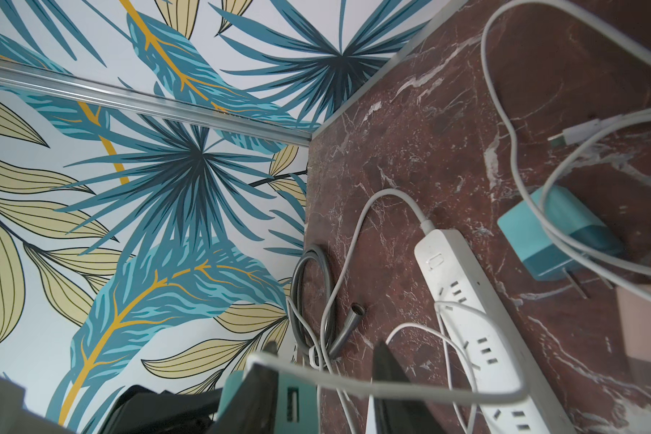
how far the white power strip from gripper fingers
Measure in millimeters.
Looks like 155 mm.

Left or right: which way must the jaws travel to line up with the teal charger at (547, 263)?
Right, judging by the image.

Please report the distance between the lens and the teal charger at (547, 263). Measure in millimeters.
About 149 mm.

